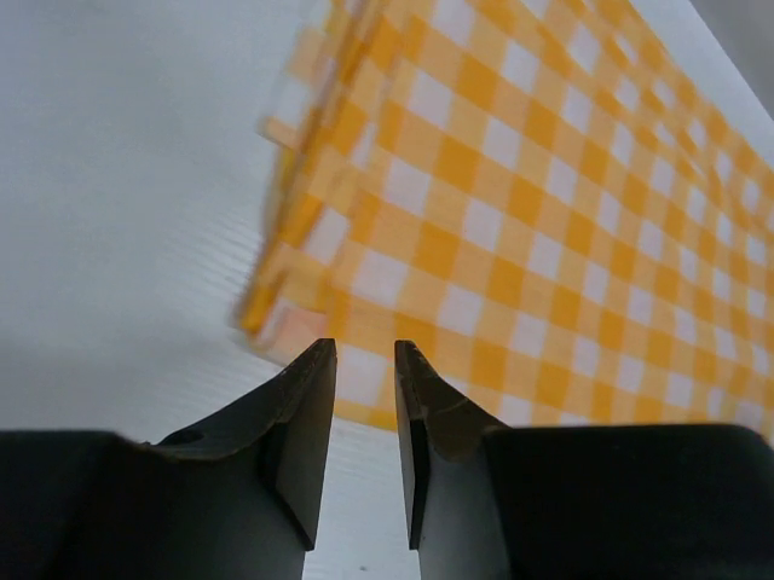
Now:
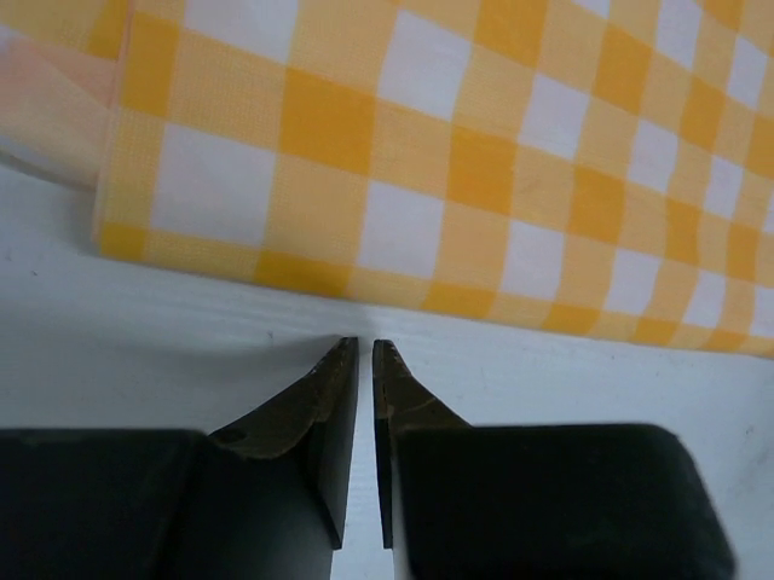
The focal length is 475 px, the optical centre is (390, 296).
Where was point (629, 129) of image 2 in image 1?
[533, 305]
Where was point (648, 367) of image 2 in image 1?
hidden
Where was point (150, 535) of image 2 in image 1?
on the gripper
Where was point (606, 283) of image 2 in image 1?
[518, 401]
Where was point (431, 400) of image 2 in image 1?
on the gripper
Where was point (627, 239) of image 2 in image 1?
[532, 373]
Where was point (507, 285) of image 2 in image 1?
hidden
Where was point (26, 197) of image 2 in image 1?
[196, 334]
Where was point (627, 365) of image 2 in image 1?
hidden
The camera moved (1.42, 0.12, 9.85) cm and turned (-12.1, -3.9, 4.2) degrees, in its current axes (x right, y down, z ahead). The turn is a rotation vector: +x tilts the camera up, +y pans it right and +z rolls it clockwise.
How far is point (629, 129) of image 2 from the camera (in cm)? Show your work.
Match in image 1: (533, 305)
Lens distortion: small
Corrected for the turn = (533, 305) rotated by (12.1, 3.9, -4.2) degrees = (569, 190)
Shift in y = 190 − 129 = 61 px
Pixels from centre = 190 − 296 = -106 px
Depth = (focal length × move down − pixels from centre × move ahead) ÷ shift = (475 × 0.12 − (-106) × 9.85) ÷ 61 = (57 − (-1044.1)) ÷ 61 = 1101.1 ÷ 61 = 18.1 cm
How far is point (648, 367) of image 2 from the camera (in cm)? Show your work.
Match in image 1: hidden, so can't triangulate
Depth ≈ 22.5 cm
